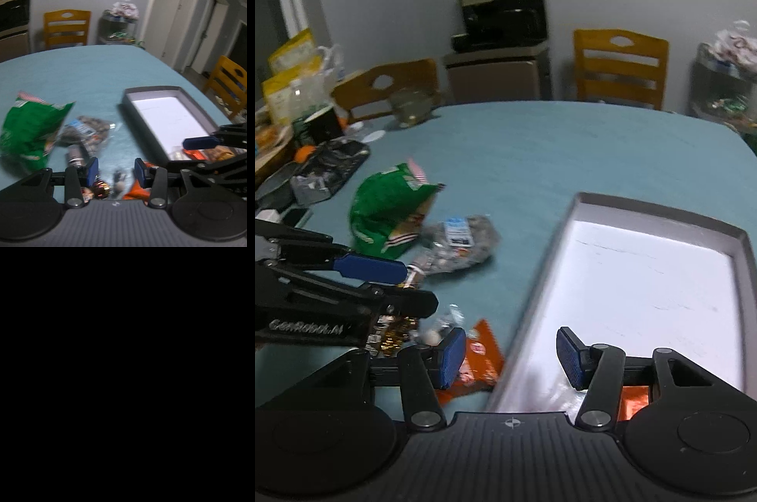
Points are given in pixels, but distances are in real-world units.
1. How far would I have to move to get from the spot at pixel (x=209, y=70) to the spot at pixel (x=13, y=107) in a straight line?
4321 millimetres.
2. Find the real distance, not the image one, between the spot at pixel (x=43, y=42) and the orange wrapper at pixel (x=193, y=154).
1508 millimetres.
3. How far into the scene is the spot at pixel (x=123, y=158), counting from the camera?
233 millimetres.
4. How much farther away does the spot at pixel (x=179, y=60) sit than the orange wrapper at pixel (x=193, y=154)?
2268 millimetres.
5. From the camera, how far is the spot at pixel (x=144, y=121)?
249 millimetres.
